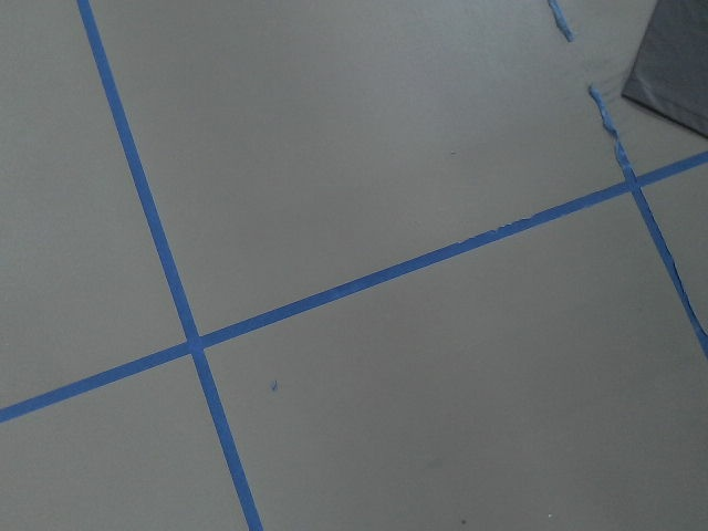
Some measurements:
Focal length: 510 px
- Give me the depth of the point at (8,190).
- 0.425 m.
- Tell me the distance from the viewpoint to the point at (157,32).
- 0.451 m.
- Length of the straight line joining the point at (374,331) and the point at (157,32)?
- 0.322 m.
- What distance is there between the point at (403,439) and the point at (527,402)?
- 0.108 m.
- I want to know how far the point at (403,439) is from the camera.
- 0.416 m.
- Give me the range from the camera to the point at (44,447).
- 0.399 m.
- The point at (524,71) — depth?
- 0.468 m.
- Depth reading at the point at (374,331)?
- 0.427 m.
